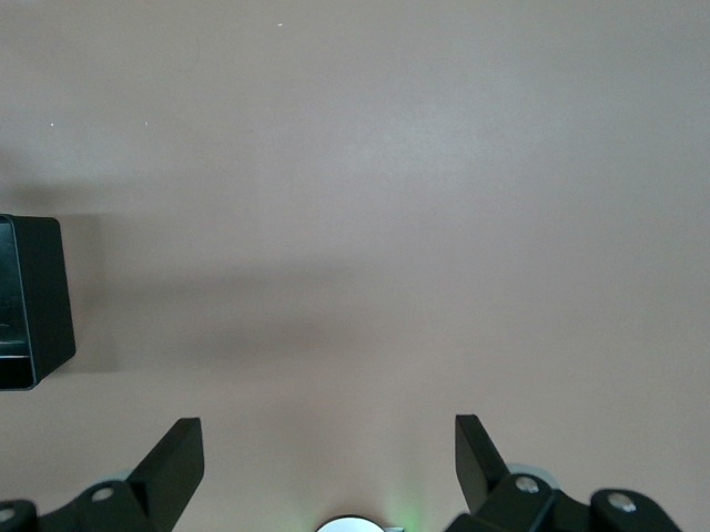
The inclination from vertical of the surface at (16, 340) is 88 degrees.
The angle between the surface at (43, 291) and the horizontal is 83 degrees.
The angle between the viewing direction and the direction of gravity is 9 degrees.
